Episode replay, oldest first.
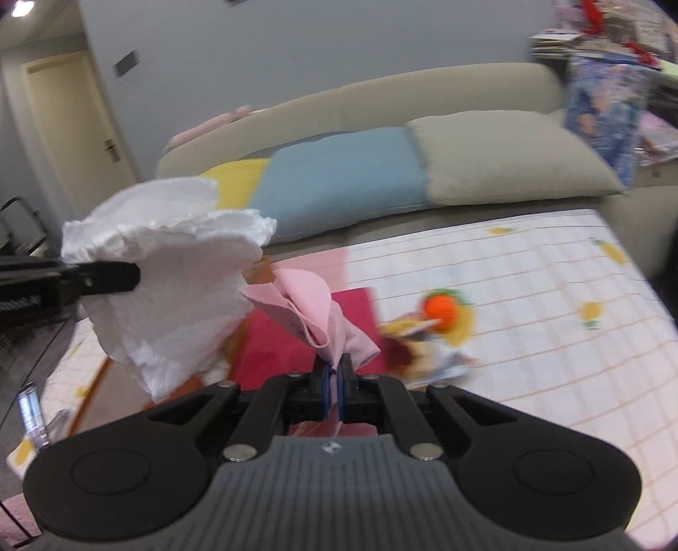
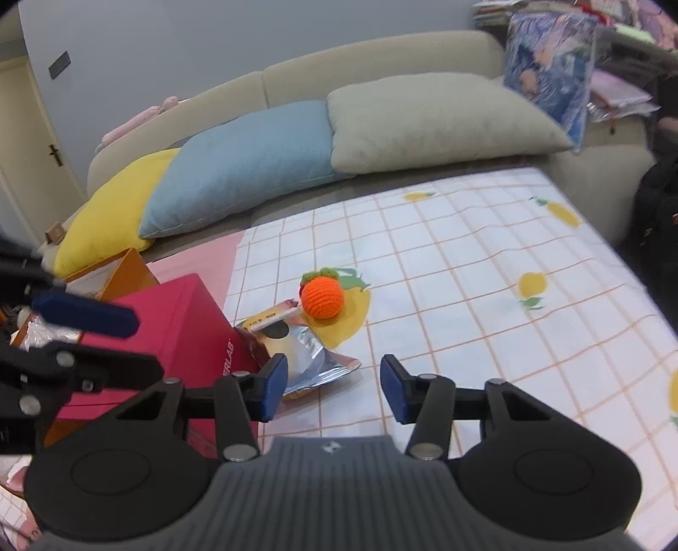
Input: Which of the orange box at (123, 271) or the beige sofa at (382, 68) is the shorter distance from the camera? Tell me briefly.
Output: Should be the orange box.
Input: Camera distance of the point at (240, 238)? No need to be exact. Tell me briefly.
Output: Around 19 inches.
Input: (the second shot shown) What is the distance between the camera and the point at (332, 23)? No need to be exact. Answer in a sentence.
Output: That's 38 inches.
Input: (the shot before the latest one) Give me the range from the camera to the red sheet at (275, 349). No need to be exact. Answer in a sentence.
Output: I'd say 10 inches.
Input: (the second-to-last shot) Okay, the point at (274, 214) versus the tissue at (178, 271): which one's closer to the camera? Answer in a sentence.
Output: That would be the tissue at (178, 271).
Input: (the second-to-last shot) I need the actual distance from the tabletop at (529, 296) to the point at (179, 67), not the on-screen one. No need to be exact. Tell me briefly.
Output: Approximately 67 inches.
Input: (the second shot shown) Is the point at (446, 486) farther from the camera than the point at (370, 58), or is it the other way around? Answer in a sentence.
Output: The point at (370, 58) is the more distant one.
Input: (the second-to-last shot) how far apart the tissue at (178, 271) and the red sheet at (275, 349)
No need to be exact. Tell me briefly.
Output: 5 inches or so.
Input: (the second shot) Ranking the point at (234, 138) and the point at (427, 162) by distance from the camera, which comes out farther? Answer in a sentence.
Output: The point at (234, 138) is the more distant one.
